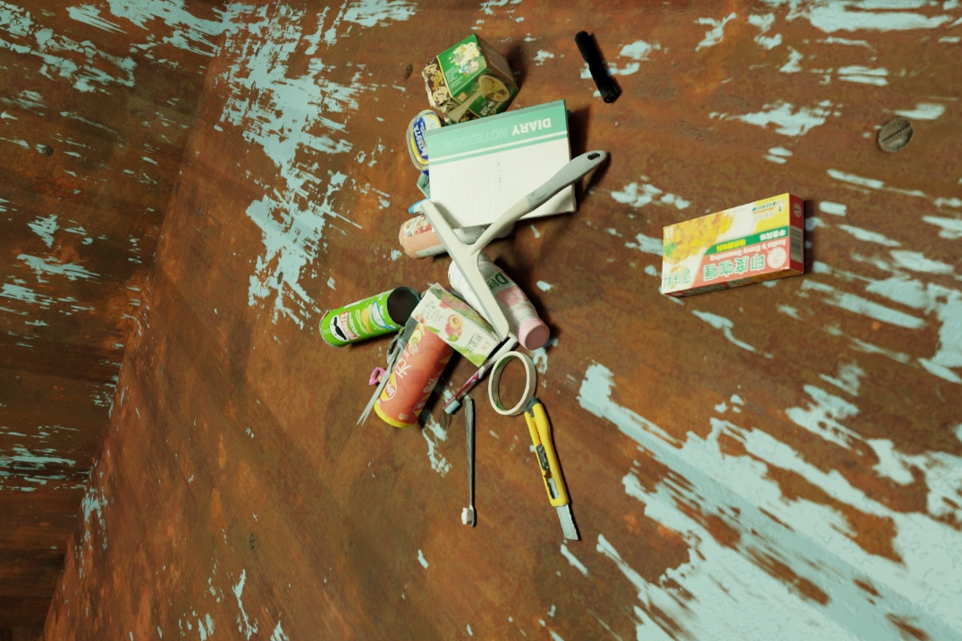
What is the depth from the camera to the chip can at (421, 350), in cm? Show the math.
Opposite edges: (460, 299), (385, 422)
True size across the view ≈ 21.7 cm
Apparent size = √((460 - 385)² + (422 - 299)²) = 144 px
Focal length ≈ 820 px
Depth = focal length · true size / apparent size = 820 · 21.7 / 144 = 123.6 cm
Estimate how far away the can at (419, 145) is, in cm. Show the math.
Opposite edges: (433, 110), (414, 165)
True size across the view ≈ 9.6 cm
Apparent size = √((433 - 414)² + (165 - 110)²) = 58 px
Depth = focal length · true size / apparent size = 820 · 9.6 / 58 = 135.7 cm
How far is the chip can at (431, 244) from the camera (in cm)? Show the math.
Opposite edges: (401, 225), (505, 237)
True size across the view ≈ 15.9 cm
Apparent size = √((505 - 401)² + (237 - 225)²) = 105 px
Depth = focal length · true size / apparent size = 820 · 15.9 / 105 = 124.2 cm
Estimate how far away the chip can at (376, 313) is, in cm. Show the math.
Opposite edges: (320, 335), (419, 301)
True size across the view ≈ 17.9 cm
Apparent size = √((419 - 320)² + (335 - 301)²) = 105 px
Depth = focal length · true size / apparent size = 820 · 17.9 / 105 = 139.8 cm
